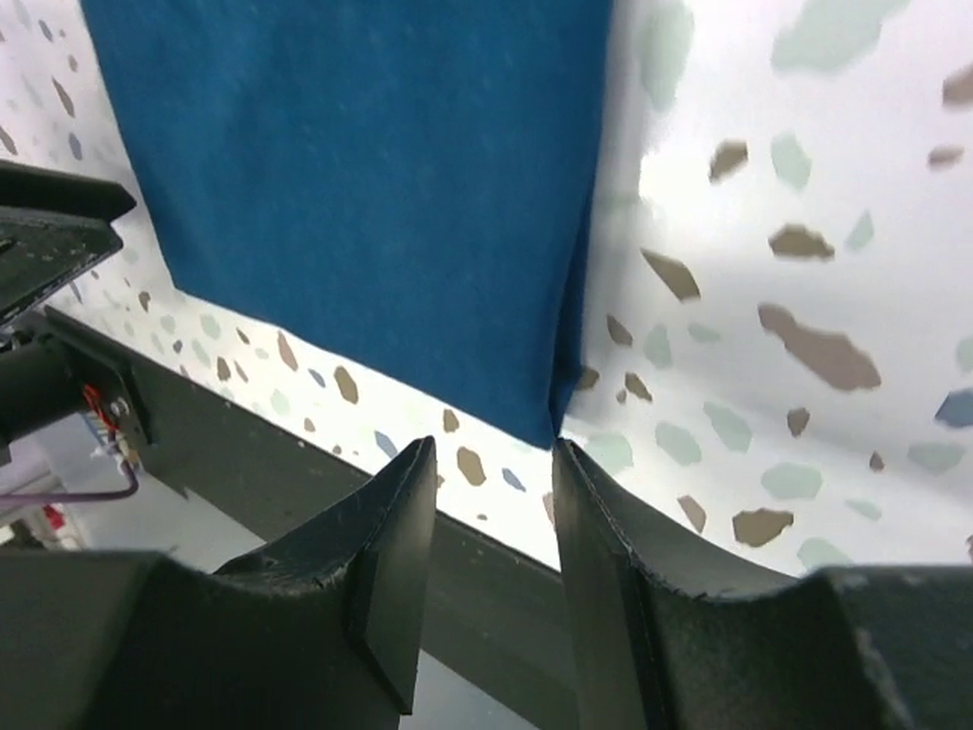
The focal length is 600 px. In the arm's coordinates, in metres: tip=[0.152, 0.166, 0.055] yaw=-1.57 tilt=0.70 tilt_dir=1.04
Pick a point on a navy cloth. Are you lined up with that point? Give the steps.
Navy cloth: pixel (367, 174)
Going straight down, the gripper lands at: (586, 367)
Gap right in the image ≈ -0.075 m
Gap up in the image ≈ 0.049 m
Image right, in the arm's axes = (cos(yaw), sin(yaw)) = (cos(-1.57), sin(-1.57)) = (0.001, -1.000)
Image up, in the arm's axes = (-sin(yaw), cos(yaw)) = (1.000, 0.001)
Move = gap right × image right + gap up × image up = -0.075 × (0.001, -1.000) + 0.049 × (1.000, 0.001) = (0.049, 0.075) m
Goal = tip + move = (0.152, 0.166) + (0.049, 0.075) = (0.201, 0.241) m
Distance to move = √(0.049² + 0.075²) = 0.090 m
Lined up (within 0.02 m)? 0.090 ≥ 0.02, so no
